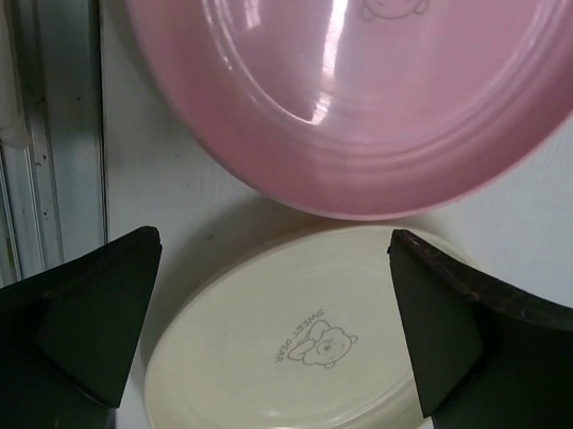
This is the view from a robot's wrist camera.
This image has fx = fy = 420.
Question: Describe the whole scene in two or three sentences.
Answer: A glossy pink dish and a cream oval dish lie next to each other on a pale surface, and the cream one has a small bear drawing with lettering. Two dark gripper fingers reach in from the left and right edges. A metallic, rail-like strip runs along the left side.

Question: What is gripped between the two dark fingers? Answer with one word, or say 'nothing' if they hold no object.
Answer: Nothing

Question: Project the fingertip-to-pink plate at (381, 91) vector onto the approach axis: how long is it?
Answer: 7.1 cm

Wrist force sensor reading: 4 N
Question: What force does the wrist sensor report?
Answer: The wrist sensor reports a force of 4 N.

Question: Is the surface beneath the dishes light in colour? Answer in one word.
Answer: Yes

